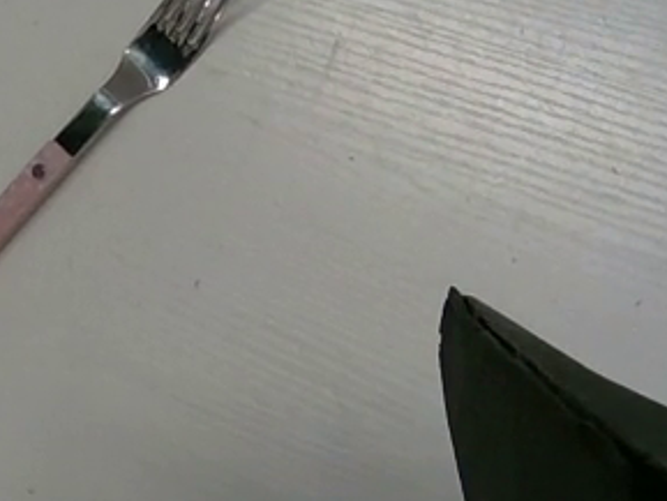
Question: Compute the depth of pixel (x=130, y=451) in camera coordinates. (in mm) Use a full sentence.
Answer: The distance from the camera to pixel (x=130, y=451) is 330 millimetres.

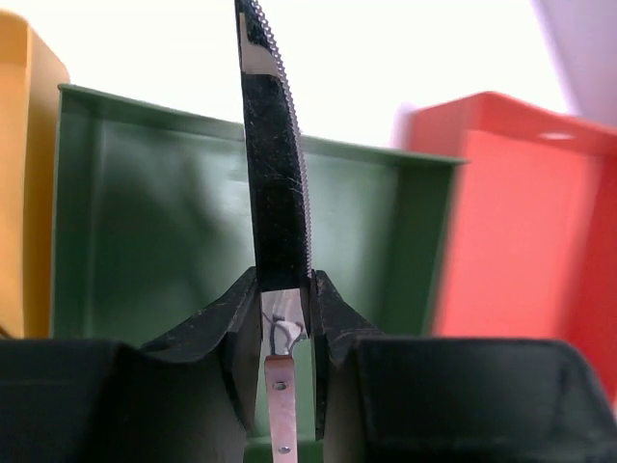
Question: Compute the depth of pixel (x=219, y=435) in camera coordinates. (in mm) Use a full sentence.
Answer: The distance from the camera to pixel (x=219, y=435) is 75 millimetres.

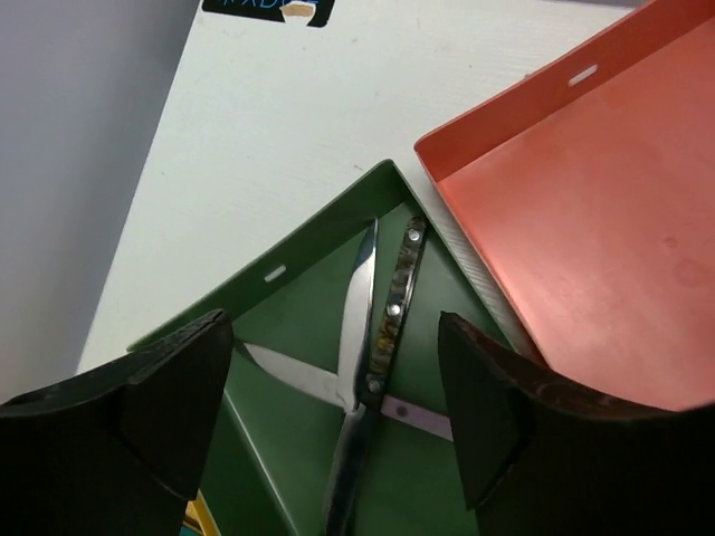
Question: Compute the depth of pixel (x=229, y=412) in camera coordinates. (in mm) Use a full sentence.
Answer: The distance from the camera to pixel (x=229, y=412) is 293 millimetres.

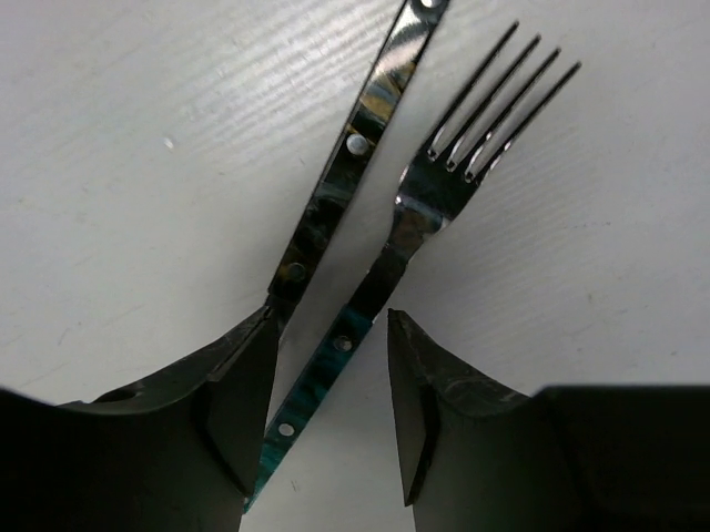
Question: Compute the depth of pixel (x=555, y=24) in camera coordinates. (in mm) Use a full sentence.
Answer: The distance from the camera to pixel (x=555, y=24) is 126 millimetres.

